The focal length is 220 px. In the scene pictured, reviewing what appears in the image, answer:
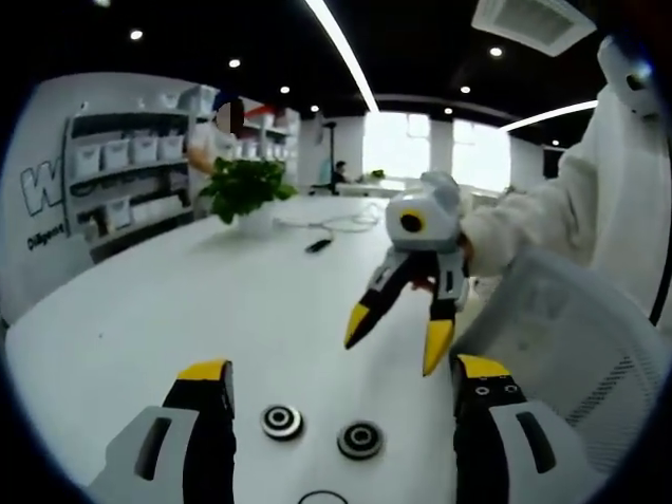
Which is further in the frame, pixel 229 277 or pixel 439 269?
pixel 229 277

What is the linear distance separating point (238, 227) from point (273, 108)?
3.80 meters

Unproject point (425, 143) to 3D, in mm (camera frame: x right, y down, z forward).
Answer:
(2099, -2590, 4587)

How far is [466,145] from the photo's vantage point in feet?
14.09

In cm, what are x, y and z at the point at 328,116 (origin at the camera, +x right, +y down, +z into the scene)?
(-21.4, -346.6, 502.3)

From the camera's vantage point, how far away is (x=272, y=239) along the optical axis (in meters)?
0.77

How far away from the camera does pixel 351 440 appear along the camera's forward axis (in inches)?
5.96

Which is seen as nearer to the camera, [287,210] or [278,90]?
[287,210]

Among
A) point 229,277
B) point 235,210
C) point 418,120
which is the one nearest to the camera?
point 229,277

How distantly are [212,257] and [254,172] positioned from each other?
12.31 inches

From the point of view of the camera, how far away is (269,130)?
10.758 feet

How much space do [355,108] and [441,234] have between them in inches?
222.86

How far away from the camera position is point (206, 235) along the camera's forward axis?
0.86 metres

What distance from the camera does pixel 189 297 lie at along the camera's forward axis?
15.71 inches

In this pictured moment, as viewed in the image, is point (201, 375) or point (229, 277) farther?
point (229, 277)

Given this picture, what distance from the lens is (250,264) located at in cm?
56.6

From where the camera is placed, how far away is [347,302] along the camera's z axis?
40.7 cm

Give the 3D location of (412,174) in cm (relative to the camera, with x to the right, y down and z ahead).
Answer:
(180.2, -183.2, 488.9)

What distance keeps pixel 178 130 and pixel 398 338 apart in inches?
121.18

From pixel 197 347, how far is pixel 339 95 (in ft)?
17.17

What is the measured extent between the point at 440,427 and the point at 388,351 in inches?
5.39

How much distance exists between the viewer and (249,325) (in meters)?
0.33

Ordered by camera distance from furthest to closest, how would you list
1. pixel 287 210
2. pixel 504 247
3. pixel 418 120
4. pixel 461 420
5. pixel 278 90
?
pixel 418 120 → pixel 278 90 → pixel 287 210 → pixel 504 247 → pixel 461 420
